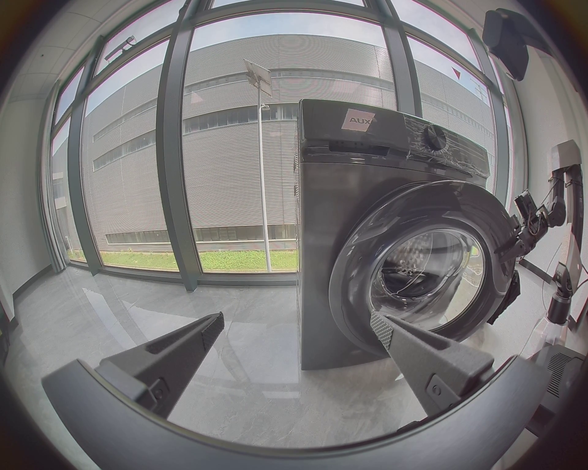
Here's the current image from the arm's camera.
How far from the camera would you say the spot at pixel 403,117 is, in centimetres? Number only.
23.1
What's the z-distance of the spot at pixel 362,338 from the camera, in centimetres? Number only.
38.1
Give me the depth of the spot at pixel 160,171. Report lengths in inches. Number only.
27.2
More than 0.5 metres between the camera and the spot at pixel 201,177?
yes
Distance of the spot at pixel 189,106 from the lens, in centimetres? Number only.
70.6
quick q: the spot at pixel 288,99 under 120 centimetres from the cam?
yes
